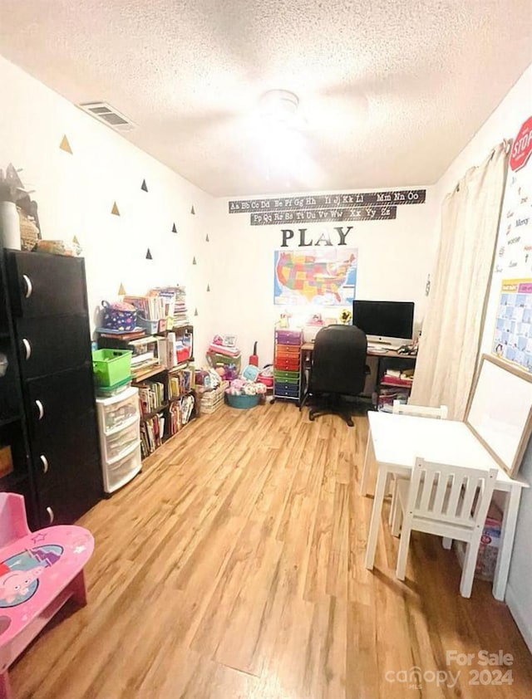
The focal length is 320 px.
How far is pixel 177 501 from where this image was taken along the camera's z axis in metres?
2.10

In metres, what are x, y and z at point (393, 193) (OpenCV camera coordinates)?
(1.40, -1.71, 3.54)

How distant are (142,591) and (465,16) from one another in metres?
2.80

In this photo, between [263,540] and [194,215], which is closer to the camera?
[263,540]

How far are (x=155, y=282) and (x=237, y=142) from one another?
54.0 inches

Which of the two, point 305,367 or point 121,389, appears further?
point 305,367

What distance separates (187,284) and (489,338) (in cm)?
283

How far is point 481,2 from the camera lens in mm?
1237

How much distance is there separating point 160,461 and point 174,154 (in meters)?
2.56

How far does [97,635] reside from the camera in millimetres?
1275

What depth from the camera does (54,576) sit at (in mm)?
1249

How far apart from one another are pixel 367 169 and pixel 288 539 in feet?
10.2

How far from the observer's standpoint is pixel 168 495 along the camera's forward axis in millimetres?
2158

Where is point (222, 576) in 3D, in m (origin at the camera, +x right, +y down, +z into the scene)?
(-0.21, 1.10, 1.56)

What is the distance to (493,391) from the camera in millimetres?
1689

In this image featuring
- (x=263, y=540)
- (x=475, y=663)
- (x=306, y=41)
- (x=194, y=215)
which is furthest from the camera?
(x=194, y=215)

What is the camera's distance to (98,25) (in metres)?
1.40

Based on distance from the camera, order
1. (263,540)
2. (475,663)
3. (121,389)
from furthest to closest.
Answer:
(121,389), (263,540), (475,663)

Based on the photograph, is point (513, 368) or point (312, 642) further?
point (513, 368)

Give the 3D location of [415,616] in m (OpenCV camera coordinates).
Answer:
(0.63, 1.14, 1.38)

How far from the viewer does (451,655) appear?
1.23m

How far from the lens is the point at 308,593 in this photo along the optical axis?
1474mm

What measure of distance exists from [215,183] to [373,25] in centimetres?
241
